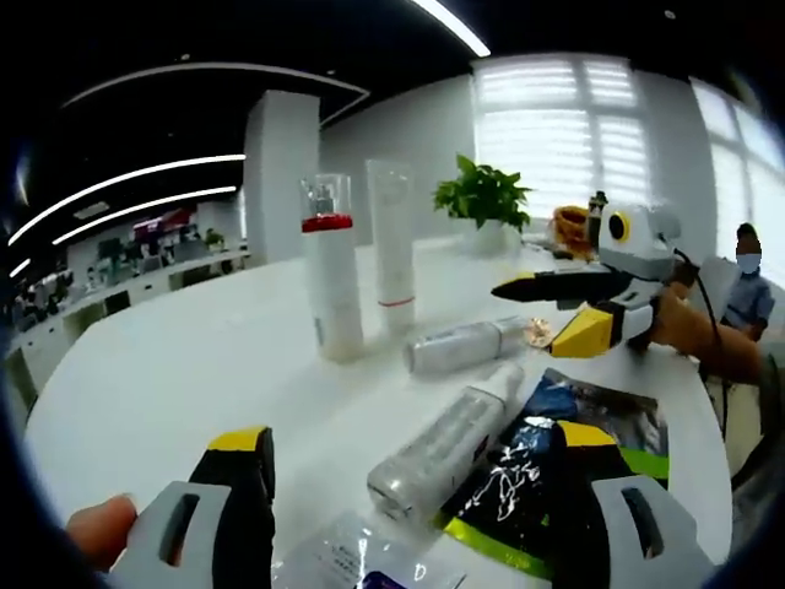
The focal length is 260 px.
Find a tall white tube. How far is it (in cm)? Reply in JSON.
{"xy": [393, 252], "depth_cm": 26.4}
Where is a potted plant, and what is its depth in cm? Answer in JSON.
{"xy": [485, 203], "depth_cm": 80.9}
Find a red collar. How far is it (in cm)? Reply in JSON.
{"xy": [328, 223], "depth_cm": 19.2}
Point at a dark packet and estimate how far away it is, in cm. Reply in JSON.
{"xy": [540, 460], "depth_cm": 11.1}
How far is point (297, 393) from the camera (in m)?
0.19
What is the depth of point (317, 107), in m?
2.23
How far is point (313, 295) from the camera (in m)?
0.21
